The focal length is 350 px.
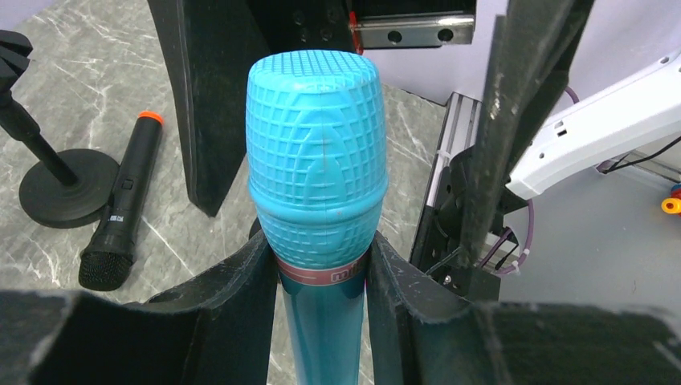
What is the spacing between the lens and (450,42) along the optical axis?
13.6cm

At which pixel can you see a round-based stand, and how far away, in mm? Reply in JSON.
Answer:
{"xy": [49, 180], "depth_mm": 412}

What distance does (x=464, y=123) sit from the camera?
627 mm

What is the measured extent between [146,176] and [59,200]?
0.10 meters

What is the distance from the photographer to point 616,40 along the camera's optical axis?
0.51 m

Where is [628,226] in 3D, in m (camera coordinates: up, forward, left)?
(-0.053, 0.571, -0.481)

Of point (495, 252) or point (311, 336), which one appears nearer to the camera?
point (311, 336)

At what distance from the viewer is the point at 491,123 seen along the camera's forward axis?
0.263 ft

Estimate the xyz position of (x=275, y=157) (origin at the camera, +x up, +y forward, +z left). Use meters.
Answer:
(0.010, 0.089, 0.017)

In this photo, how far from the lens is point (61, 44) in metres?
0.55

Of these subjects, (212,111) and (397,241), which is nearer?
(212,111)

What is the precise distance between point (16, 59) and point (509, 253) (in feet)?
1.89

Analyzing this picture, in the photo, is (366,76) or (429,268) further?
(429,268)

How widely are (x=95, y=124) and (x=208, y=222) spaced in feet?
0.74

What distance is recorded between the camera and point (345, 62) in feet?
0.30

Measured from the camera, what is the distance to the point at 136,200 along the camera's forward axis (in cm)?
40.8

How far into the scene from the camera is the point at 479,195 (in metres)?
0.09

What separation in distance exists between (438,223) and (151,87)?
0.48 metres
